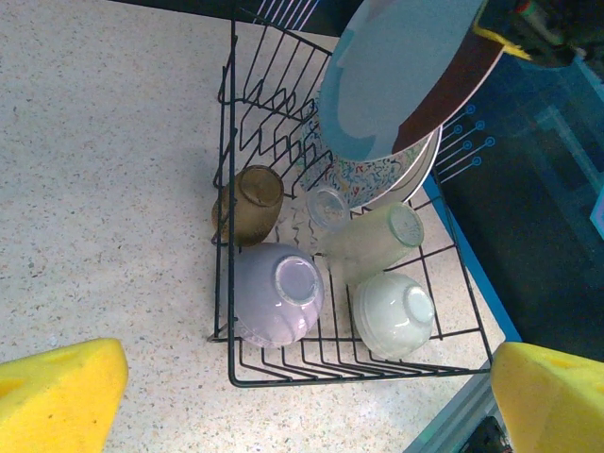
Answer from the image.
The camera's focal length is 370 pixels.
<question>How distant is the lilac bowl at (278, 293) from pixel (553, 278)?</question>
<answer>Somewhere around 56.5 cm.</answer>
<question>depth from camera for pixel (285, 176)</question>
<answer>It's roughly 53.6 cm from the lens.</answer>
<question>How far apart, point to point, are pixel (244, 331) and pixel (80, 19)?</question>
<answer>I get 44.3 cm.</answer>
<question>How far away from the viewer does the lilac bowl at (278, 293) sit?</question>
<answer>Looks like 35.0 cm.</answer>
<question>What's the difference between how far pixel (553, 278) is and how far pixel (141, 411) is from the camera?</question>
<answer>Around 32.8 cm, I think.</answer>
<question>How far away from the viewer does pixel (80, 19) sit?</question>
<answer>Roughly 46.3 cm from the viewpoint.</answer>
